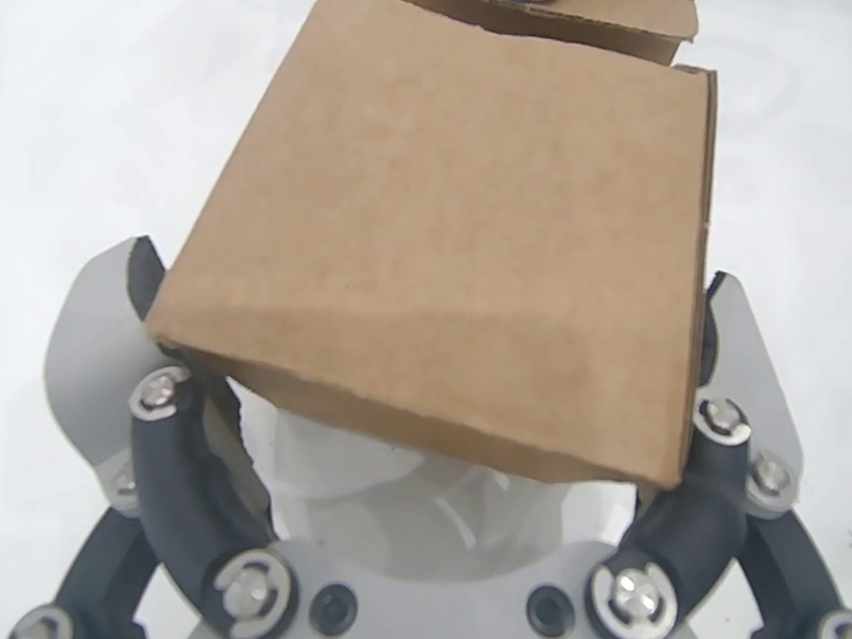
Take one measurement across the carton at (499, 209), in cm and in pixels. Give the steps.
Physical size ≈ 8.0 cm
Opposite edges: (235, 147), (703, 258)
Size in the image = √((703 - 235)² + (258 - 147)²) = 481 px
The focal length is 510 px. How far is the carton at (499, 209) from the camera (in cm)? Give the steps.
Depth = focal length × physical size / size in the image = 510 × 8.0 / 481 = 8.5 cm
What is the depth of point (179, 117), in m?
0.183
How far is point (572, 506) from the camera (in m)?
0.137
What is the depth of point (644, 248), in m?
0.081
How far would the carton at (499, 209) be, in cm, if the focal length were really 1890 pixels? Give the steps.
Depth = focal length × physical size / size in the image = 1890 × 8.0 / 481 = 31.4 cm
